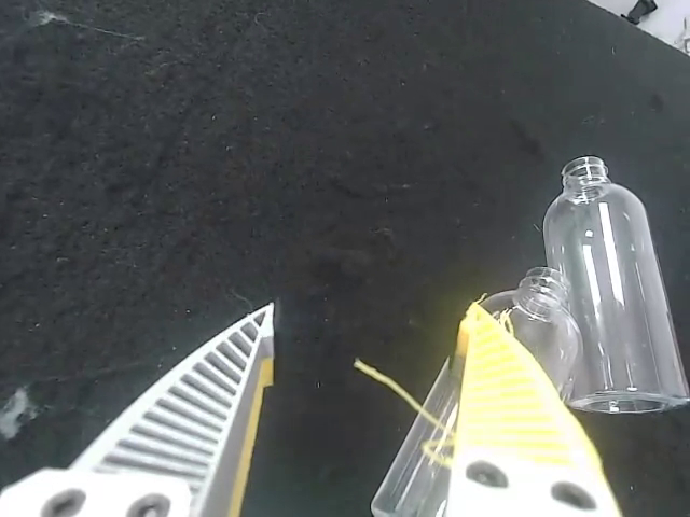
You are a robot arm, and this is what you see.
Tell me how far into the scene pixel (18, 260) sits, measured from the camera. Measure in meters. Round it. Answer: Pixel (18, 260) sits 0.17 metres from the camera.
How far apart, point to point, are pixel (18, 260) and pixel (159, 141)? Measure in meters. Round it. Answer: The segment joining pixel (18, 260) and pixel (159, 141) has a length of 0.07 metres.
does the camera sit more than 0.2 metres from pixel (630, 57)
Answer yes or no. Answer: yes
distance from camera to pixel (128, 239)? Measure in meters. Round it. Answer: From where the picture was taken, pixel (128, 239) is about 0.19 metres away.
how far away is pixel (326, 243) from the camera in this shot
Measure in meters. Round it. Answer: From the look of it, pixel (326, 243) is 0.20 metres from the camera.
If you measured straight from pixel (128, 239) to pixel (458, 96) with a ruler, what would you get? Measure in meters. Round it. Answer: Pixel (128, 239) and pixel (458, 96) are 0.18 metres apart.
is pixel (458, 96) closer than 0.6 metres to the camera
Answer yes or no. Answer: yes
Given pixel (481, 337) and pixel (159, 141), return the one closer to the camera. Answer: Between pixel (159, 141) and pixel (481, 337), the nearer to the camera turns out to be pixel (481, 337).
